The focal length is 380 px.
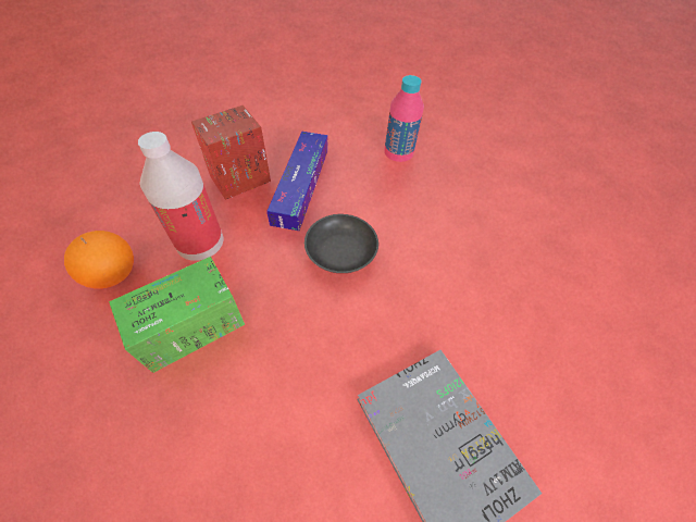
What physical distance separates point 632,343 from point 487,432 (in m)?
0.253

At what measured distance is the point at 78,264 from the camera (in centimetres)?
46.4

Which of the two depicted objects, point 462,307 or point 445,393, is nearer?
point 445,393

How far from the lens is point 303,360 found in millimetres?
470

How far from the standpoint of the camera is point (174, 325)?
0.410m

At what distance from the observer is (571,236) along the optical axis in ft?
1.971

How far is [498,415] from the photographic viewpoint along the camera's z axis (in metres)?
0.440

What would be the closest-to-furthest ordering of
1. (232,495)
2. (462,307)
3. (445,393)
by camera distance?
(232,495), (445,393), (462,307)

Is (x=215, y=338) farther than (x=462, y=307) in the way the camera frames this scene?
No

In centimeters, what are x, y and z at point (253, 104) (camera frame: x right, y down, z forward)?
(-19.3, -32.0, 77.2)

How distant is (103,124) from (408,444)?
76.8 centimetres

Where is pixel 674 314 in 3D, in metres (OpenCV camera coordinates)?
(0.456, 0.075, 0.526)

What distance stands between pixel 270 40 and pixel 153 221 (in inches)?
23.53

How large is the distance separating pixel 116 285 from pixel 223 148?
0.796ft

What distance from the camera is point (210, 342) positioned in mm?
476

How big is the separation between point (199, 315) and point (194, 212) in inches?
5.45

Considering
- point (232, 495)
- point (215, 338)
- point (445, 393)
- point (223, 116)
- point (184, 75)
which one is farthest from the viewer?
point (184, 75)

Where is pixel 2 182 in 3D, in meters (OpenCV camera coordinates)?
(-0.572, -0.131, 0.624)

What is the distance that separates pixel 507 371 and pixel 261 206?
0.434m

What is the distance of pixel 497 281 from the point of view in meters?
0.547

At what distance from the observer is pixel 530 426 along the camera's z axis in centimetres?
43.4

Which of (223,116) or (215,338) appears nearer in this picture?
(215,338)

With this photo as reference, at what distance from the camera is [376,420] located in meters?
0.415
